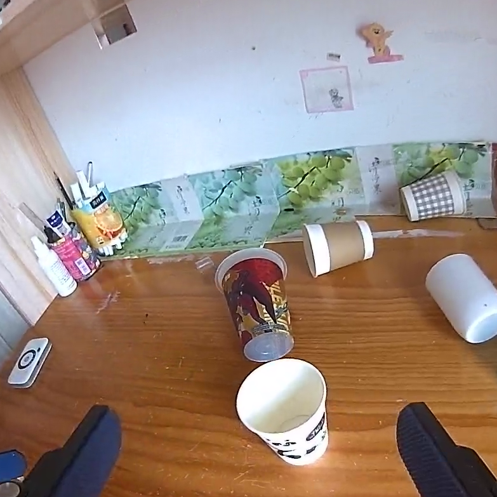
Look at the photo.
If the red printed cup @ column 258, row 301 is nudged a bit to the left in the camera view, does the horizontal gap between it and the brown paper cup @ column 337, row 247 shrink?
(A) no
(B) yes
Answer: (A)
Would choosing the brown paper cup @ column 337, row 247 be an error if the request was for whichever of the brown paper cup @ column 337, row 247 and the red printed cup @ column 258, row 301 is further right in the image?
(A) no
(B) yes
Answer: (A)
If this photo were flipped left to right, which half would the checked cup @ column 434, row 196 appear in, right or left?
(A) left
(B) right
Answer: (A)
Hit the white cup @ column 468, row 298 sideways toward the farthest side edge of the frame. Which way is that, left or right?
(A) right
(B) left
Answer: (B)
